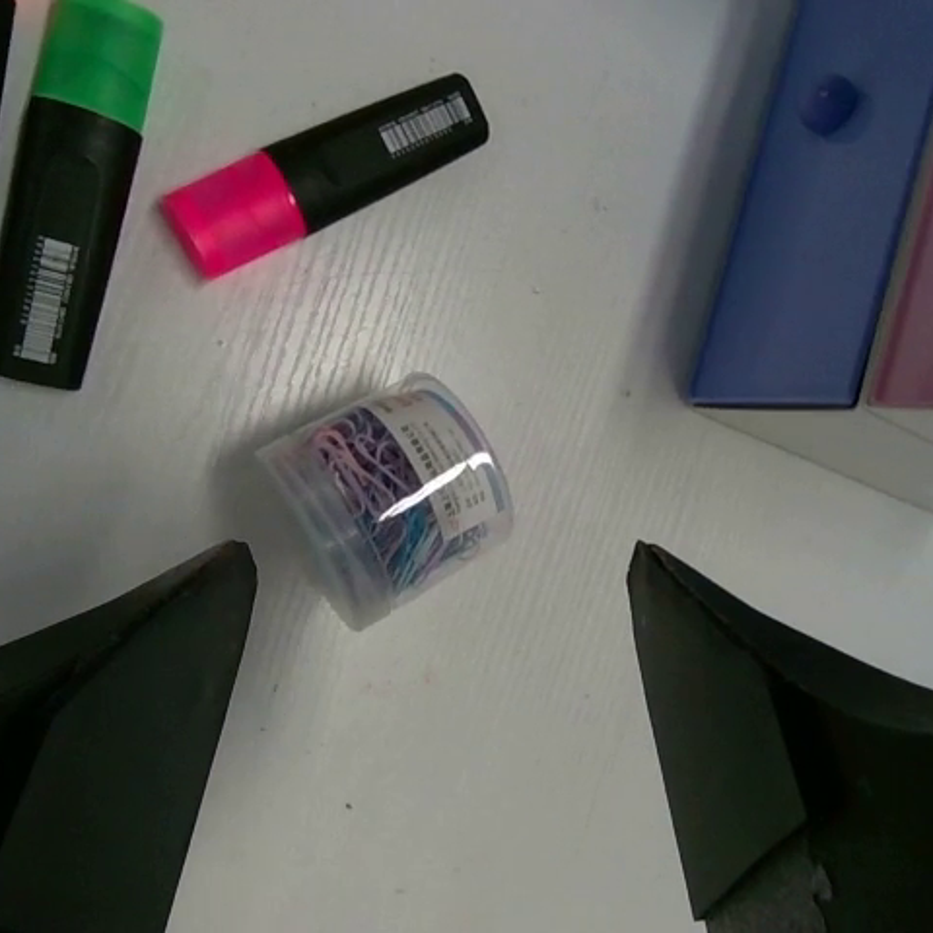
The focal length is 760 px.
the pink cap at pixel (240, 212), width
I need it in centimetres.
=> Around 3.4 centimetres
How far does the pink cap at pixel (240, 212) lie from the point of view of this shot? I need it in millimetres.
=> Around 214 millimetres
